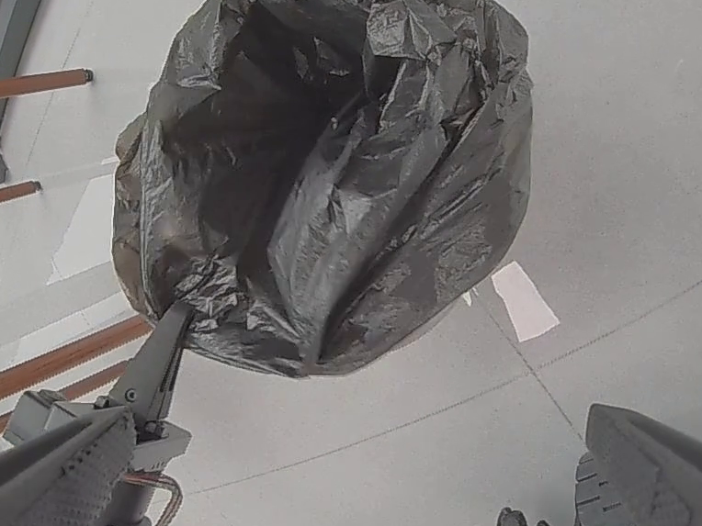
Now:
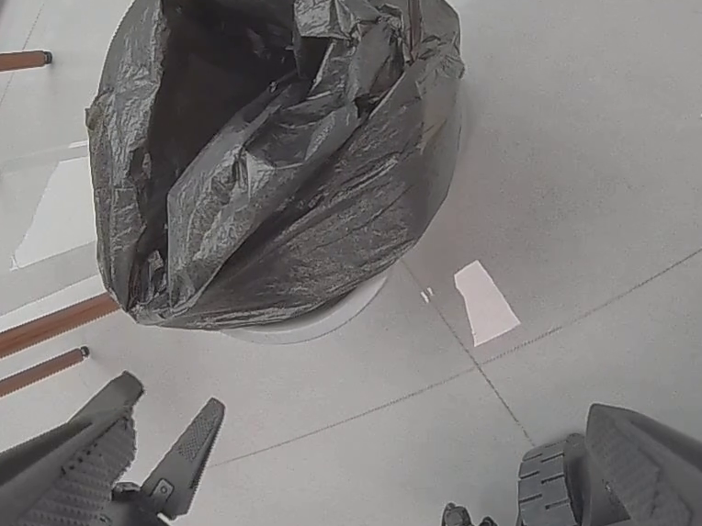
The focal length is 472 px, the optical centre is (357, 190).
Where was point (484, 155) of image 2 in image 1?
[535, 161]
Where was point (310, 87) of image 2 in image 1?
[382, 109]
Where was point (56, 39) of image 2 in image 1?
[96, 57]
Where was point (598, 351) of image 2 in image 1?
[651, 352]
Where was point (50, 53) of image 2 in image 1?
[92, 71]
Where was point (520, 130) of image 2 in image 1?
[570, 135]
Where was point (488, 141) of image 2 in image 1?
[538, 147]
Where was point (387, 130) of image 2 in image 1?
[473, 155]
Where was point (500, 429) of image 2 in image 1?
[553, 432]
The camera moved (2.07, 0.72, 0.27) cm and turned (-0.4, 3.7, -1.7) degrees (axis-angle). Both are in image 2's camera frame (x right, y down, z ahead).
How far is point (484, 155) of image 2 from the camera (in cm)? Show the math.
In image 1: (535, 161)
Lens distortion: too large to triangulate
Depth by eye ≈ 42.6 cm
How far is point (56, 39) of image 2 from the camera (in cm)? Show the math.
In image 1: (96, 57)
Lens distortion: too large to triangulate
Depth by eye ≈ 65.8 cm
